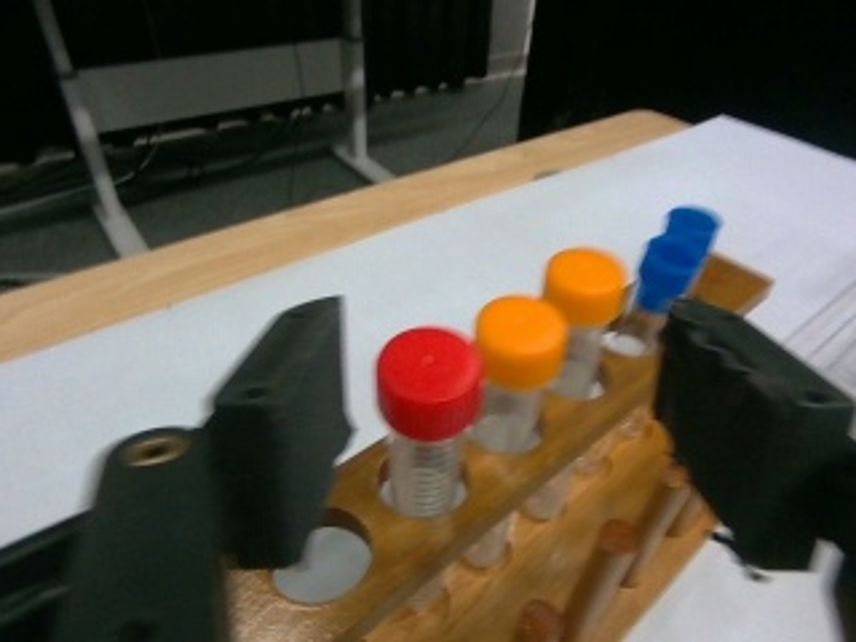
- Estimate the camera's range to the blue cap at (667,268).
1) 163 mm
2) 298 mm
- 1
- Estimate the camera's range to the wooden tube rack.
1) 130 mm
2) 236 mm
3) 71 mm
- 1
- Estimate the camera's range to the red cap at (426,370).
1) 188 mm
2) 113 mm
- 2
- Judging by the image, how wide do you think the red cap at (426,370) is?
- 19 mm.
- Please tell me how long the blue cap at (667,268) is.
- 22 mm.
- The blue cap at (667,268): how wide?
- 15 mm.
